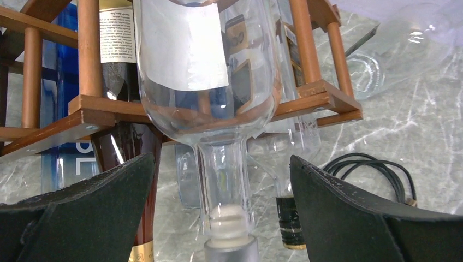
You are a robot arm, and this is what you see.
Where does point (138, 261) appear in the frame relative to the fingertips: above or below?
below

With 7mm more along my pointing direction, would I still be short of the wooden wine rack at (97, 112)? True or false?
true

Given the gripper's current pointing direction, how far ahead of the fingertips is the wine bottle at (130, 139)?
approx. 4.4cm

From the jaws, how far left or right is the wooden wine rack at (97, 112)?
left by 7.5cm

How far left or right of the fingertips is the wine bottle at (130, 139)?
left by 8.3cm

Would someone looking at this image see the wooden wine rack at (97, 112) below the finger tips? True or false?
false

